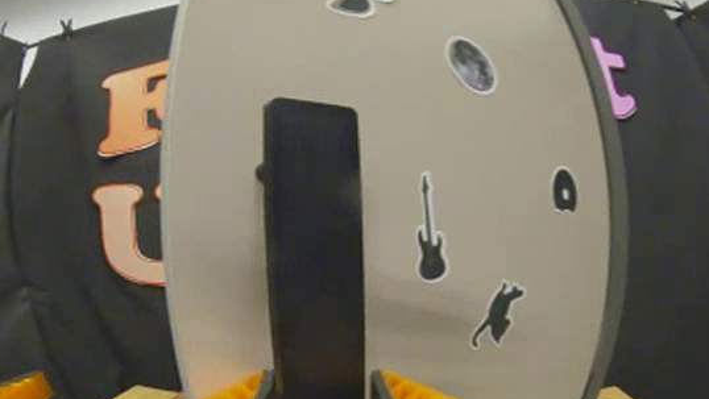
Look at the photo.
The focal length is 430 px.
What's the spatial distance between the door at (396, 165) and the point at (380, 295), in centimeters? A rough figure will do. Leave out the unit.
6
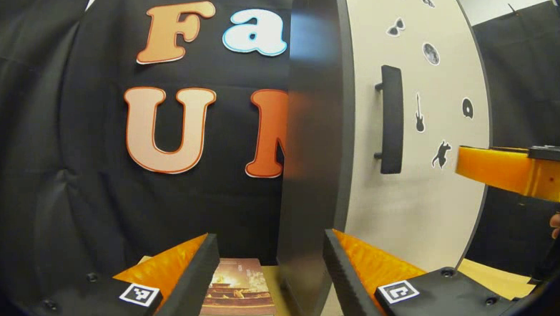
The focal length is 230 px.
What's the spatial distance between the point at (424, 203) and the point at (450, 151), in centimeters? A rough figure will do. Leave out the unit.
11
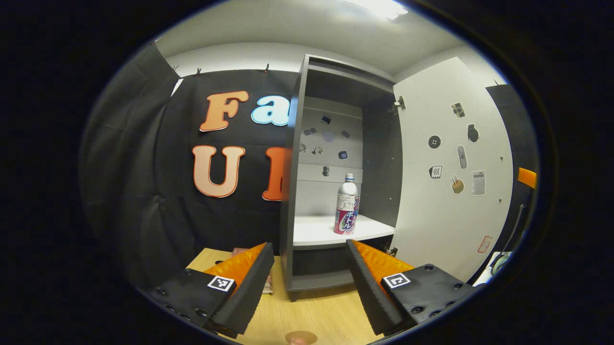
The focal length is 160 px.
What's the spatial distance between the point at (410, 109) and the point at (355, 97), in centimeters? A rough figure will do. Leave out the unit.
28
